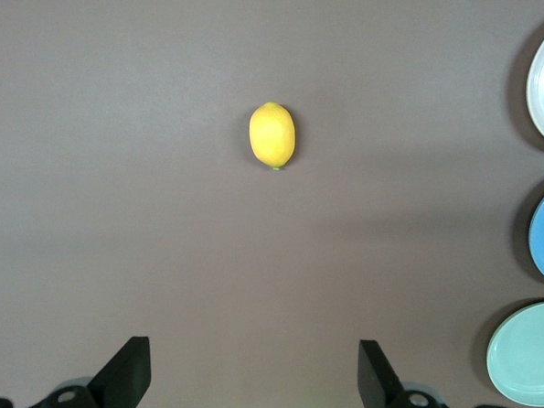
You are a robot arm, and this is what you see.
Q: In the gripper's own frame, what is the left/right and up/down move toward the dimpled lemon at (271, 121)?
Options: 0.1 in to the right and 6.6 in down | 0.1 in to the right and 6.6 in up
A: 0.1 in to the right and 6.6 in up
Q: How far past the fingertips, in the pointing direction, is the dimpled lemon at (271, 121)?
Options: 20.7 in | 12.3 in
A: 12.3 in
